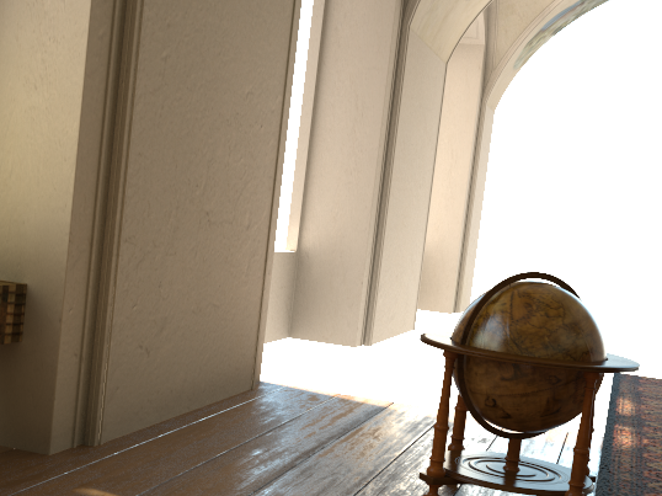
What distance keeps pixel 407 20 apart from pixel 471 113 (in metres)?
7.47

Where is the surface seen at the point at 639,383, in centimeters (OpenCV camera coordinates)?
(375, 166, 1363)

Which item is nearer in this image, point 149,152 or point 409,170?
point 149,152

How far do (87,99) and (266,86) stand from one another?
301cm

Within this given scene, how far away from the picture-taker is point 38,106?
6.53 metres

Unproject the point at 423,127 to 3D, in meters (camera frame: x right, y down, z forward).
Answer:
(1.34, -1.75, 16.26)

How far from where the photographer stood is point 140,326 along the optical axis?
24.3 feet

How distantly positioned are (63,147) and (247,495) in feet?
7.68

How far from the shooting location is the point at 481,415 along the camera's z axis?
652 cm

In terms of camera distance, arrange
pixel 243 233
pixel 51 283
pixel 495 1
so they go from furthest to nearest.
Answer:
pixel 495 1, pixel 243 233, pixel 51 283

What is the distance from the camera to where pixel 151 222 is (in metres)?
7.39

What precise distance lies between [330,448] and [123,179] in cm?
243

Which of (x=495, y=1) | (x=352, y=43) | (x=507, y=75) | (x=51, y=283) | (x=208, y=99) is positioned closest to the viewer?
(x=51, y=283)

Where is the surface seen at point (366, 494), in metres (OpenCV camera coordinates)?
(0.21, 1.49, 6.56)

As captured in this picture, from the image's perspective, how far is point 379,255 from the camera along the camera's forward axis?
14.5 m

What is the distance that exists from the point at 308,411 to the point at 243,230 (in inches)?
63.6

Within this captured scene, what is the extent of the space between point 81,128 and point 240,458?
7.73 feet

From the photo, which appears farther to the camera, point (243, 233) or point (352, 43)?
point (352, 43)

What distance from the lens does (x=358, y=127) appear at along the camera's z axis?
14.1 meters

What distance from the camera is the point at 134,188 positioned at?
23.2ft

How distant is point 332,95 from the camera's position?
1420 centimetres

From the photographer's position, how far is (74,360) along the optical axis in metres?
6.70

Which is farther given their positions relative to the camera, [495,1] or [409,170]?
[495,1]
